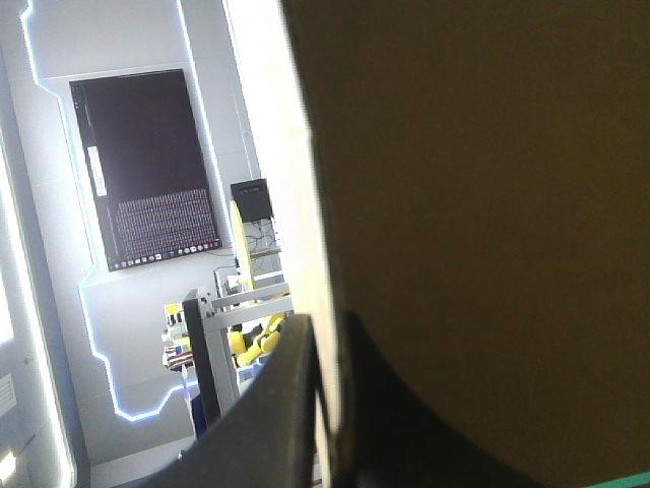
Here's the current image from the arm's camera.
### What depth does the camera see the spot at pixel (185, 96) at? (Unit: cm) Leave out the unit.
409

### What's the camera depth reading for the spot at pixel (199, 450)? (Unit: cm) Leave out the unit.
7

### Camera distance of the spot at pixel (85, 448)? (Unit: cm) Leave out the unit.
422

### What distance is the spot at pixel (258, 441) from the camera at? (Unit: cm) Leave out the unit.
7

